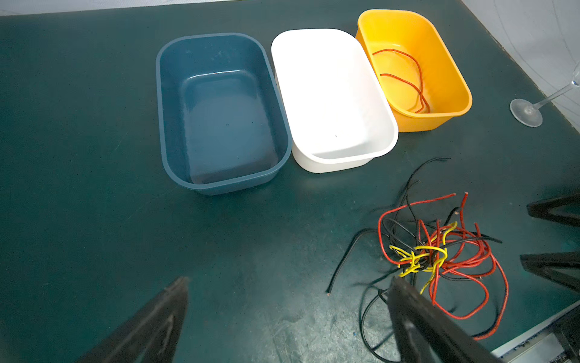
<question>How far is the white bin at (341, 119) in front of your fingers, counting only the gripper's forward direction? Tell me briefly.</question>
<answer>Something like 316 mm.</answer>
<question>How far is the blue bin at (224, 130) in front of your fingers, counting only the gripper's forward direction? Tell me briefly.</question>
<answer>Something like 273 mm.</answer>
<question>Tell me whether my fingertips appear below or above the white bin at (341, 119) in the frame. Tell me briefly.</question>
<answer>The fingertips appear below the white bin at (341, 119) in the frame.</answer>
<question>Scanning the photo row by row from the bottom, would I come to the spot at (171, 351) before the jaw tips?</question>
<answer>Yes.</answer>
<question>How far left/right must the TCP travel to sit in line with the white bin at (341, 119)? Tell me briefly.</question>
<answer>107 mm to the right, roughly.</answer>
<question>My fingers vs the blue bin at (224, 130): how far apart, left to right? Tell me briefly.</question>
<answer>Estimate: 99 mm to the left.</answer>
